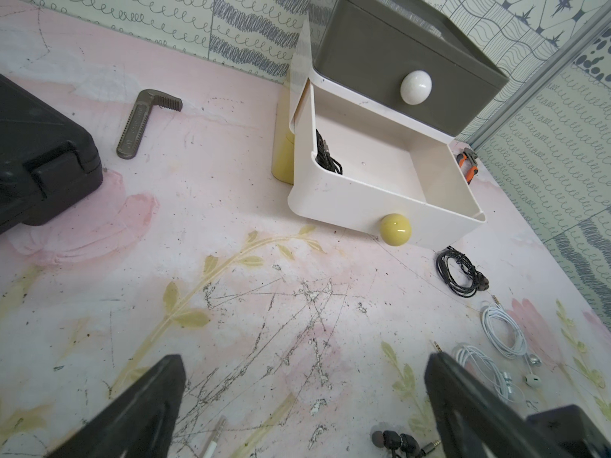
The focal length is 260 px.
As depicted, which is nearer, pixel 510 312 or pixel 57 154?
pixel 57 154

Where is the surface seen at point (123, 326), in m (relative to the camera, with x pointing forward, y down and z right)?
(0.208, 0.073, -0.146)

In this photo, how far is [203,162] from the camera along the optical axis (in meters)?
0.331

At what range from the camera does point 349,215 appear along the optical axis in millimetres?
245

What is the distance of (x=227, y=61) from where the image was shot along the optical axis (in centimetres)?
50.1

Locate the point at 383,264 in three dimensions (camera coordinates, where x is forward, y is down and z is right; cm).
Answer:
(36.1, 4.6, 11.0)

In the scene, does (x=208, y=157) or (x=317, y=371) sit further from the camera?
(x=208, y=157)

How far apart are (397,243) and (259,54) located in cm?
46.4

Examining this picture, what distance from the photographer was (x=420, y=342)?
0.315m

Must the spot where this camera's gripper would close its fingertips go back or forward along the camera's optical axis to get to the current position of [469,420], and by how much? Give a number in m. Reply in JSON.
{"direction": "back", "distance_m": 0.021}

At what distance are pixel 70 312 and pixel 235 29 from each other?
48.5 centimetres

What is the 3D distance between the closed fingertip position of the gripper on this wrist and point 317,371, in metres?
0.173

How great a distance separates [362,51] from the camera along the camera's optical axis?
0.782 feet

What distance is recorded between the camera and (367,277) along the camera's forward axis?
336 mm

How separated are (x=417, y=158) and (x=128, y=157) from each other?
1.217 ft

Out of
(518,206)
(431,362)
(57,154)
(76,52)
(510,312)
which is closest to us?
(431,362)

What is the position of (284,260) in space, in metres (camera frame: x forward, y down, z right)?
(0.301, 0.034, -0.024)

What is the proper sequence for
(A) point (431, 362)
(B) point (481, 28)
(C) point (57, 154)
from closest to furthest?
(A) point (431, 362)
(C) point (57, 154)
(B) point (481, 28)

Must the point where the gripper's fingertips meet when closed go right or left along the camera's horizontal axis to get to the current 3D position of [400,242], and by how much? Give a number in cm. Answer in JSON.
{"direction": "right", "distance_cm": 8.8}

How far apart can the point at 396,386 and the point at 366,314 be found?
7.3cm

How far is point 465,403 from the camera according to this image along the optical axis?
2.99 inches

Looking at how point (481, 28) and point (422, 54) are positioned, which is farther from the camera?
point (481, 28)

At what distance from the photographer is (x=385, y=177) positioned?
33.0 cm

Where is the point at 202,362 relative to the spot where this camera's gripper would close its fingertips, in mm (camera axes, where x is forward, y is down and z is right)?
(120, 56, -86)

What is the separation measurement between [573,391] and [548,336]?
0.073 metres

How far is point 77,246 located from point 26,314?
5.8cm

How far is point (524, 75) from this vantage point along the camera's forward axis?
0.676m
